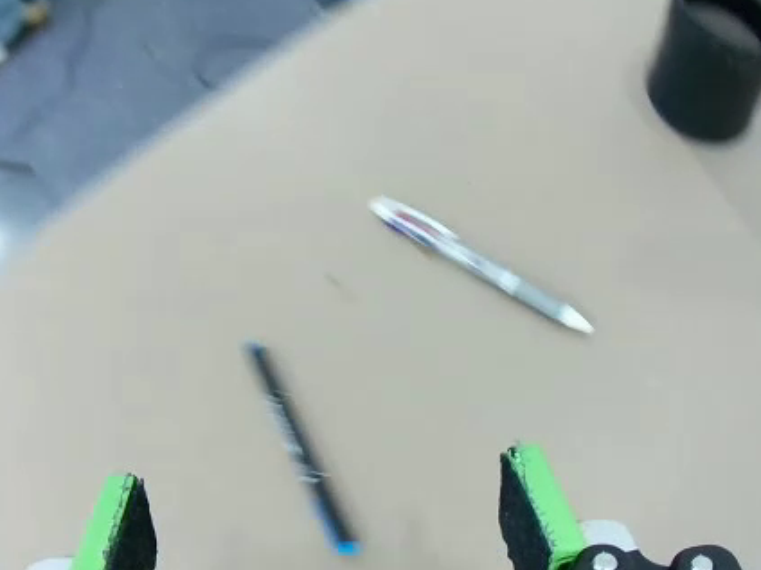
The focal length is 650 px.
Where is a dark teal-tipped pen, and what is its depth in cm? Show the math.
Pixel: (299, 445)
Opposite edges: (250, 344), (350, 554)
Apparent span = √((350 − 250)² + (554 − 344)²) = 233 px
Actual span ≈ 13.5 cm
Distance from the camera = focal length × actual span / apparent span = 650 × 13.5 / 233 = 37.7 cm
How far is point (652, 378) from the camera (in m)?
0.326
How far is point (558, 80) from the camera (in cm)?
39.3
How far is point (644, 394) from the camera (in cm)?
32.5
